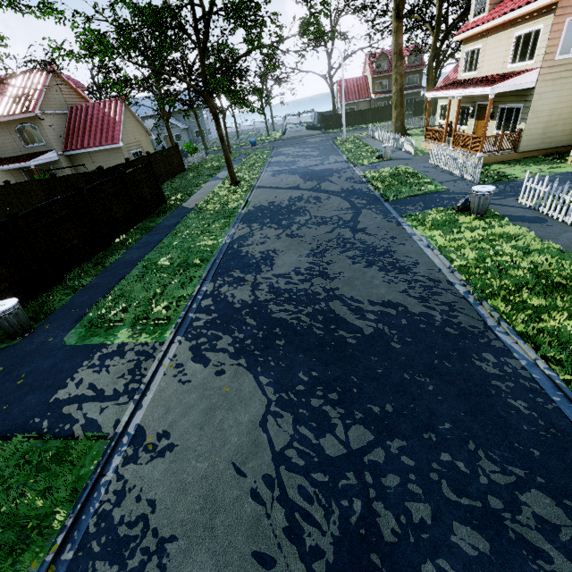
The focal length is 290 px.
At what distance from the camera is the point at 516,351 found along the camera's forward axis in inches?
200

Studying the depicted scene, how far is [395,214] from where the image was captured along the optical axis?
11414 millimetres

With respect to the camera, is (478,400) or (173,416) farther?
(173,416)

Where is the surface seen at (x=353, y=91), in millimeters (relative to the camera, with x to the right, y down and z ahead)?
(11590, -33390, 49125)

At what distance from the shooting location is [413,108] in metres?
44.7

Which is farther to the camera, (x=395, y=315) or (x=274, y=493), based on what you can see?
(x=395, y=315)

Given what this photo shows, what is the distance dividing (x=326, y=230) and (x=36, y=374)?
9.36 m

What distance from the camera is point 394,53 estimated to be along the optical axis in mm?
25078

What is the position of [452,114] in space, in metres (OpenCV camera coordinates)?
(12.05, -12.37, 20.67)

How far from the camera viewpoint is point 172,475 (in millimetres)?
4074

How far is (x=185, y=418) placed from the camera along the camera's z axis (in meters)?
4.83

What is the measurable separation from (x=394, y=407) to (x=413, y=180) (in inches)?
506

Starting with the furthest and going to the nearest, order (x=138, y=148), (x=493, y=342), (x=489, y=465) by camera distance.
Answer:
(x=138, y=148) → (x=493, y=342) → (x=489, y=465)

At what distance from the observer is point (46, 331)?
7480 mm

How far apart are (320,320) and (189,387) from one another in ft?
9.97

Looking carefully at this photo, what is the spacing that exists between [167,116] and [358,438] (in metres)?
32.6

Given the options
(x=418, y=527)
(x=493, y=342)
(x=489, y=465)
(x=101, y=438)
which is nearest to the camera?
(x=418, y=527)

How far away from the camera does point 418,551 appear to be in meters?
3.05

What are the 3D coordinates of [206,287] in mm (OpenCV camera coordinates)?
(-2399, 40, 8578)

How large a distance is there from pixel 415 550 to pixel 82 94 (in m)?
38.3

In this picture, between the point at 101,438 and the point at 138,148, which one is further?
the point at 138,148

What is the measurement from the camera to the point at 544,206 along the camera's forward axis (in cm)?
925

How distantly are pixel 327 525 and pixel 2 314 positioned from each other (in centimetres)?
845
